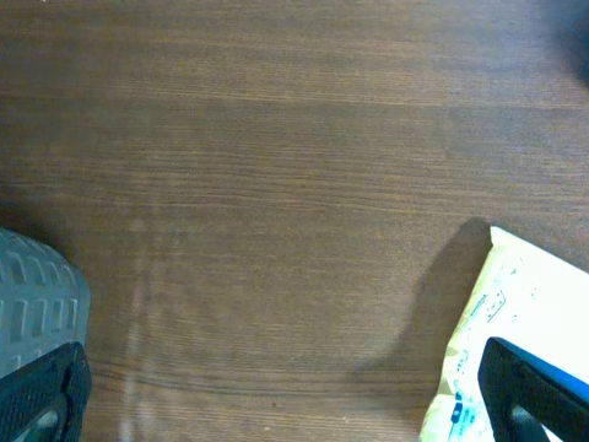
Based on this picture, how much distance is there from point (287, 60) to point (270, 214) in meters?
0.156

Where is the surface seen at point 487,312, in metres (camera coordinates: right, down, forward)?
(0.151, 0.071, 0.312)

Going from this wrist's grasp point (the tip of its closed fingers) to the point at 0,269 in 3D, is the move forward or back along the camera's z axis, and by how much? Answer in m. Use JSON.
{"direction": "forward", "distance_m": 0.131}

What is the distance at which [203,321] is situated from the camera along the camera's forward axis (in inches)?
13.85

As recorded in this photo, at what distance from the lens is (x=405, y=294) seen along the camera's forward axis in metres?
0.354

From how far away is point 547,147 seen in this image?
0.376 meters

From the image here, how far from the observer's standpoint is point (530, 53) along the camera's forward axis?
393mm

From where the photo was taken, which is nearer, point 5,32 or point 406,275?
point 406,275

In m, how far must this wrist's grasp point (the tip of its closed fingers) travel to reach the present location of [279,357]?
0.265

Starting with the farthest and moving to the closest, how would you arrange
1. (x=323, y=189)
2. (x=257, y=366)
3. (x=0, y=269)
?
(x=323, y=189) → (x=257, y=366) → (x=0, y=269)

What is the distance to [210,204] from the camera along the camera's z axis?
370 millimetres

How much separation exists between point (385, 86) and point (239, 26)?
16.0 centimetres

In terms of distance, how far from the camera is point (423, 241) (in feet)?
1.188

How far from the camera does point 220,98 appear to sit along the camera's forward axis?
1.275 ft

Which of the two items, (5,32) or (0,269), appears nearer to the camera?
(0,269)

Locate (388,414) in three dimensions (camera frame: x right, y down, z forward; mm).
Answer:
(79, 164, 337)

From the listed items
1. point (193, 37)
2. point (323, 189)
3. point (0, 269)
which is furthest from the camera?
point (193, 37)

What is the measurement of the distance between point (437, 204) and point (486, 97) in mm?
118

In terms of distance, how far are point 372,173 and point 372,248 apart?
70 mm

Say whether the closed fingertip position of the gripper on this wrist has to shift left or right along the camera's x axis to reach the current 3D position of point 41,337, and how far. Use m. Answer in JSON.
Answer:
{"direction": "left", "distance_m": 0.171}

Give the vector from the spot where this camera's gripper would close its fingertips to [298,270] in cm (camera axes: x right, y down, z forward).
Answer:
(0.6, 1.1, 26.3)

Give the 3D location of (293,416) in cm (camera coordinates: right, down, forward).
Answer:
(-0.1, 16.6, 33.7)

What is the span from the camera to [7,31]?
40.5 centimetres

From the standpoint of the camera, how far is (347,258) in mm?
360

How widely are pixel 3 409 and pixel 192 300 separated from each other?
0.292 m

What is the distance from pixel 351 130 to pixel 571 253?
0.227 meters

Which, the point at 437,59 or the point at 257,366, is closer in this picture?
the point at 257,366
